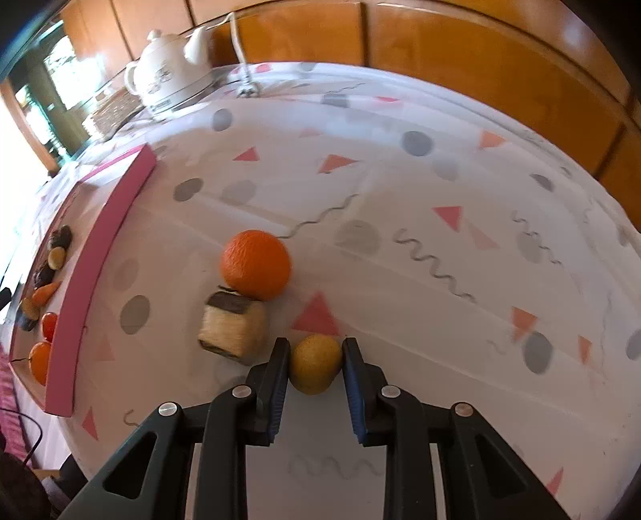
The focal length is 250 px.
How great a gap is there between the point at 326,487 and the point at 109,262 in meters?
0.24

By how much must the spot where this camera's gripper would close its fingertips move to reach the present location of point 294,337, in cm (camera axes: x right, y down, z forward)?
(-1.2, -0.5, 0.0)

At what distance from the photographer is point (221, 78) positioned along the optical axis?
1.103ft

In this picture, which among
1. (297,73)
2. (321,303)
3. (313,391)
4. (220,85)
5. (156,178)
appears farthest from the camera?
(220,85)

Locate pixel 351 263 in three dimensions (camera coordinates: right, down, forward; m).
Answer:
(0.022, -0.010, 0.148)

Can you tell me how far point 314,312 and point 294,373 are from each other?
0.04 meters

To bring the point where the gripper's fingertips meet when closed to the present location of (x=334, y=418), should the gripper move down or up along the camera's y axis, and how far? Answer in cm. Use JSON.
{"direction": "down", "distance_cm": 3.3}

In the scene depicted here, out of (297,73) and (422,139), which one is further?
(297,73)

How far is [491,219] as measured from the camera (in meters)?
0.15

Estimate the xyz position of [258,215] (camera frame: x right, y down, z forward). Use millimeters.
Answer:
(-41, -46, 170)

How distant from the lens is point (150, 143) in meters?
0.26

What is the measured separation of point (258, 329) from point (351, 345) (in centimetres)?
4.4

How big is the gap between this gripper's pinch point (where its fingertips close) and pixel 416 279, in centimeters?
7.1

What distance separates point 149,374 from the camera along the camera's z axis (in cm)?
12.1

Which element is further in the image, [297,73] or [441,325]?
[297,73]

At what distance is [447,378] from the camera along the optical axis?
11.2 cm

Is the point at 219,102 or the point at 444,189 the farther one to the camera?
the point at 219,102

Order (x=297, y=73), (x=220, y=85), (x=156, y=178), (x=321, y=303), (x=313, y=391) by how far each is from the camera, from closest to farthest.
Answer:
(x=313, y=391), (x=321, y=303), (x=156, y=178), (x=297, y=73), (x=220, y=85)

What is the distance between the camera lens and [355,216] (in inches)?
6.47

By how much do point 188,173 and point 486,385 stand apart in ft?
0.96

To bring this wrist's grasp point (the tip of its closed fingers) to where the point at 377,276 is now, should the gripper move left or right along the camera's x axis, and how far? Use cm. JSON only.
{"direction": "right", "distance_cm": 3.6}

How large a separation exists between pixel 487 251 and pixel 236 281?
0.17 meters

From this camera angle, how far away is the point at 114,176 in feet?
0.76

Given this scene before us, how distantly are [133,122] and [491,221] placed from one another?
0.70 meters

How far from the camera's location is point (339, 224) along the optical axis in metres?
0.16

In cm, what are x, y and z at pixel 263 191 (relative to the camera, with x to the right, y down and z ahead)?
(-4.0, -6.8, 18.1)

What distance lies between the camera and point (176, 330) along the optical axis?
0.13 meters
